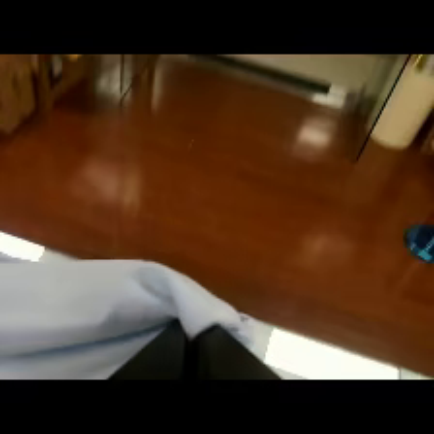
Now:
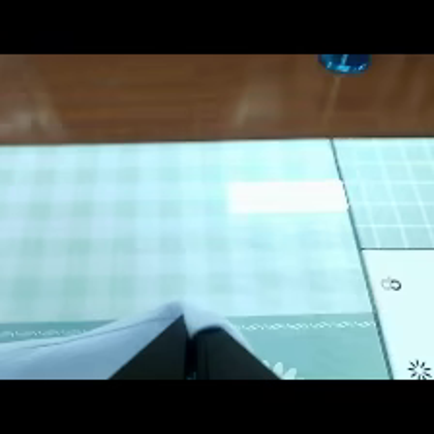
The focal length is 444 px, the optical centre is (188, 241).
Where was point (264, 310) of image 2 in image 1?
out of view
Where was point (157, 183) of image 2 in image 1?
hidden
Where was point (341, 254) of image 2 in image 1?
out of view
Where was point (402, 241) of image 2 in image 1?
out of view
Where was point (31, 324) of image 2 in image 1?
out of view
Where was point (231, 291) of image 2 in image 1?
out of view
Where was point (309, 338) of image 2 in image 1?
out of view
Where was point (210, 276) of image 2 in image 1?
out of view
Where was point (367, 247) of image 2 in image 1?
out of view
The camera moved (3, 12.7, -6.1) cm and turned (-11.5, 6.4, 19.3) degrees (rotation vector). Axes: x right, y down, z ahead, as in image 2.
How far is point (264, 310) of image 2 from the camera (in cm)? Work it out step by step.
In image 1: out of view, so can't triangulate
Estimated depth ≈ 70.0 cm
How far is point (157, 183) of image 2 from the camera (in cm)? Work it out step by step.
In image 1: hidden, so can't triangulate
Estimated depth ≈ 83.2 cm
